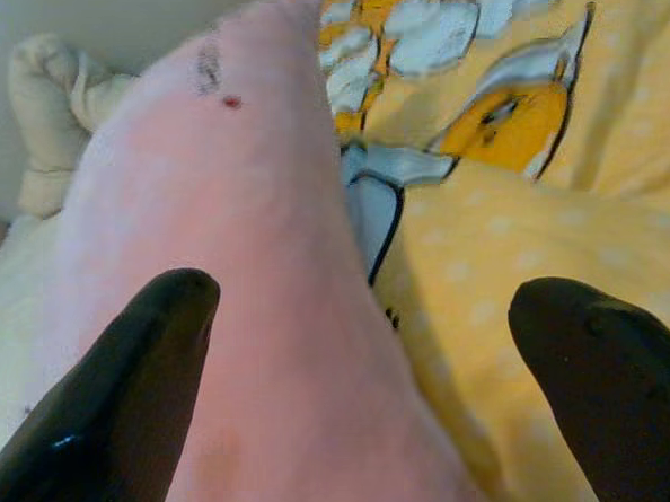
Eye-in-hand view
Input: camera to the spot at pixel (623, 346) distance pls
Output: It's about 3 inches away.
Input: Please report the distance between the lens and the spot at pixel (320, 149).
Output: The spot at pixel (320, 149) sits about 11 inches away.
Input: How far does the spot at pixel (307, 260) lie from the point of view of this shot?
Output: Somewhere near 8 inches.
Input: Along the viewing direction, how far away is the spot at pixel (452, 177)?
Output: Somewhere near 11 inches.
